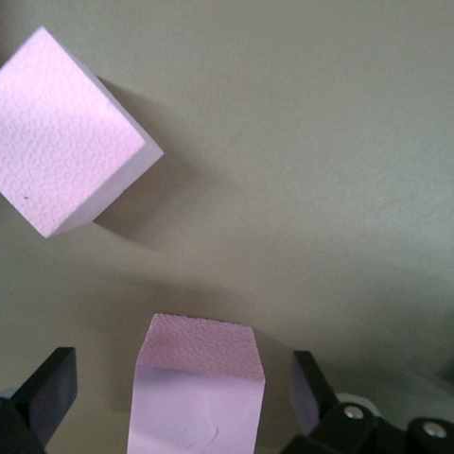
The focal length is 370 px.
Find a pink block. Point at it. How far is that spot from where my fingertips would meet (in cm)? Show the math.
Where the fingertips would meet: pixel (184, 369), depth ≈ 16.4 cm
Pink block: pixel (196, 384), depth ≈ 16.6 cm
Forward = object depth − fingertip depth = 16.6 − 16.4 = 0.2 cm
Right of the fingertips ≈ 0.5 cm
Down from the fingertips ≈ 0.7 cm
Distance = √(forward² + right² + down²) = √(0.2² + 0.5² + 0.7²) = 0.9 cm
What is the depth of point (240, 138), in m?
0.207
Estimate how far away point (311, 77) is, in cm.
20.2
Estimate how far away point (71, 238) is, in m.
0.217
